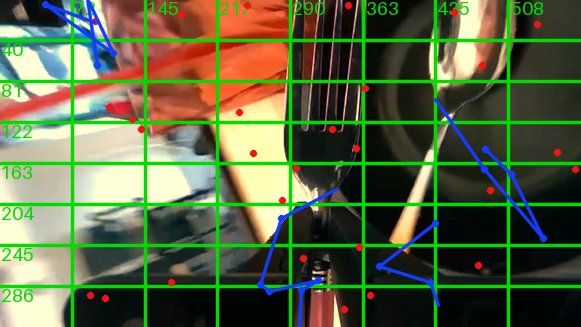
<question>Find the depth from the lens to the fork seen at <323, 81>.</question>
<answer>It's about 101 millimeters away.</answer>
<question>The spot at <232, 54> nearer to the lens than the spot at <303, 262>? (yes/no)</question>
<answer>no</answer>
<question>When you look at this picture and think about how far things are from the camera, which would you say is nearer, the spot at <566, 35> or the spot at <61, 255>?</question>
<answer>the spot at <566, 35></answer>
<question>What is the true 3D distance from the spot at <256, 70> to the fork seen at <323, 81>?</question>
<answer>Around 105 millimeters, point to point.</answer>
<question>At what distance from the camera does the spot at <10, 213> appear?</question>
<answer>Close to 2244 millimeters.</answer>
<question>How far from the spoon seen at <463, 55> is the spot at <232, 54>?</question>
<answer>Roughly 131 millimeters in a straight line.</answer>
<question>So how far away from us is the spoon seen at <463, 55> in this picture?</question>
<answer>156 millimeters from the camera.</answer>
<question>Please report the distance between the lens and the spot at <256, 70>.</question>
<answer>The camera is 194 millimeters from the spot at <256, 70>.</answer>
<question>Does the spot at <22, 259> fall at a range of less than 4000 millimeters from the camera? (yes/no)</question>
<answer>yes</answer>
